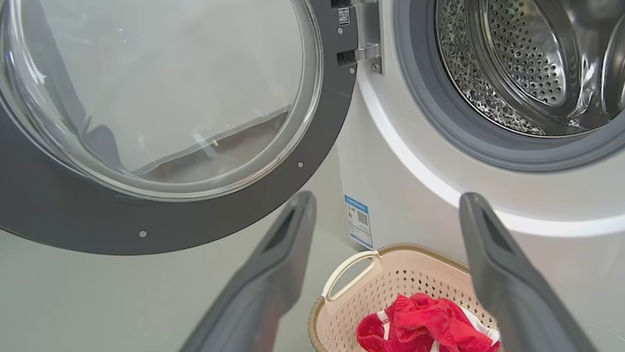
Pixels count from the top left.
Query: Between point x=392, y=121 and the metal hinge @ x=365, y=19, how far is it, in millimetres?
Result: 143 mm
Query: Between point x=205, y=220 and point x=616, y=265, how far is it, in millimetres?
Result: 461 mm
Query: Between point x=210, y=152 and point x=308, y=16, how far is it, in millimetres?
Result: 188 mm
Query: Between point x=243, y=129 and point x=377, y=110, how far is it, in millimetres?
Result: 212 mm
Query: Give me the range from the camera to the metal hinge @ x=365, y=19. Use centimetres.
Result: 49 cm
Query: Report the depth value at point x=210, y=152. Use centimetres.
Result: 43 cm
